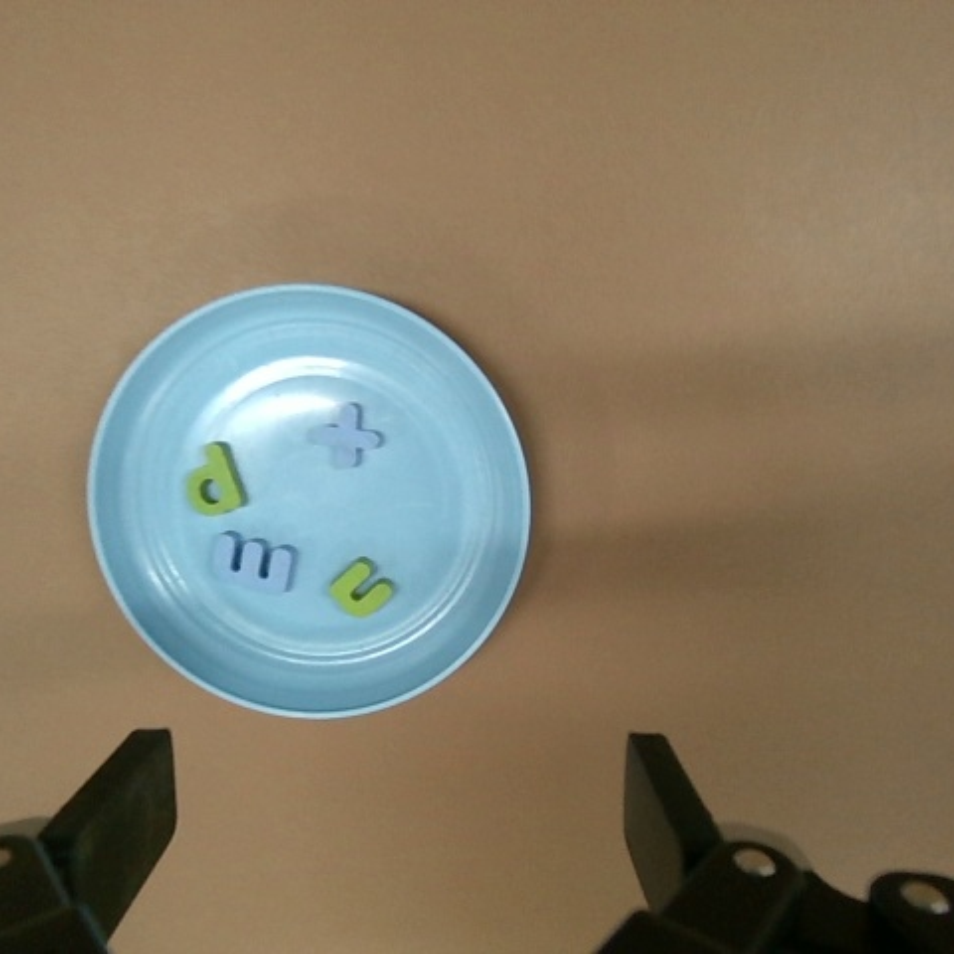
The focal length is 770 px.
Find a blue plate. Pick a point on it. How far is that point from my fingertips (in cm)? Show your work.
Where the fingertips would meet: pixel (399, 776), depth: about 16.4 cm
Blue plate: pixel (311, 481), depth: about 36.4 cm
Ahead = object depth - fingertip depth = 36.4 - 16.4 = 20.0 cm
Right of the fingertips: about -5.4 cm
Down from the fingertips: about -6.4 cm
Straight-line distance = sqrt(ahead^2 + right^2 + down^2) = sqrt(20.0^2 + (-5.4)^2 + (-6.4)^2) = 21.7 cm
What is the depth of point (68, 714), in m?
0.395
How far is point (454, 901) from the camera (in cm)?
41.0
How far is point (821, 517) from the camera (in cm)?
36.7
